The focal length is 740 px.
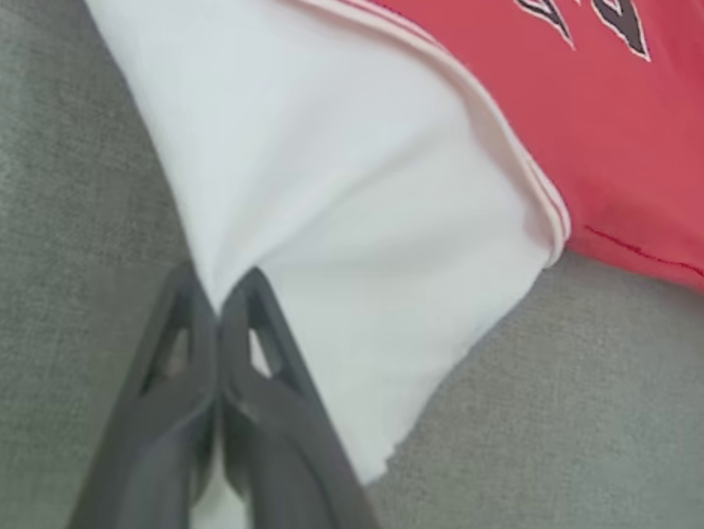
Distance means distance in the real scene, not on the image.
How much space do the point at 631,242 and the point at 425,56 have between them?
0.134 m

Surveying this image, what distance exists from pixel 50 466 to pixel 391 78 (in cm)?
11.5

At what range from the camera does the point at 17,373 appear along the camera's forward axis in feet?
0.378

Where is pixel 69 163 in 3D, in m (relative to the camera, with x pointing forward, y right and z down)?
(0.129, -0.053, -0.019)

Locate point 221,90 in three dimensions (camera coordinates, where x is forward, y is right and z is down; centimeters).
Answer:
(13.9, -2.5, -3.4)

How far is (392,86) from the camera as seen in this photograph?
0.571 feet

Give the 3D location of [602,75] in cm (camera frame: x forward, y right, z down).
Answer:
(31.0, 9.6, -7.5)

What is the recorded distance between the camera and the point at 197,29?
5.60 inches

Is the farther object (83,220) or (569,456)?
(569,456)

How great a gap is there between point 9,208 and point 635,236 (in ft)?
0.755

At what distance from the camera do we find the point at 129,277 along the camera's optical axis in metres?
0.136

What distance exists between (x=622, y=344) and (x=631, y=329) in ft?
0.037

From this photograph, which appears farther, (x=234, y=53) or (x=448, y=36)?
(x=448, y=36)

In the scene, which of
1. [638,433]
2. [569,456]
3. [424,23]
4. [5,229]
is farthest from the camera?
[638,433]

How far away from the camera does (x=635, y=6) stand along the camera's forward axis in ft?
1.225

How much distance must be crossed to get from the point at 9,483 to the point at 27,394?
0.015 m

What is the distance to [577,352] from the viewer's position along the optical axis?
0.270 metres

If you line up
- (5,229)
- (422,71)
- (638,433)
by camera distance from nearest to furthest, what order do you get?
1. (5,229)
2. (422,71)
3. (638,433)

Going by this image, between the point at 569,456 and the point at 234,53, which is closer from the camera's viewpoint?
the point at 234,53

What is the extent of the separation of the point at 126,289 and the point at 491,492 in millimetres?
135

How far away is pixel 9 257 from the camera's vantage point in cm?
11.7

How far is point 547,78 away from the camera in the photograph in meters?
0.270

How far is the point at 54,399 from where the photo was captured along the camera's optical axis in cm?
12.0
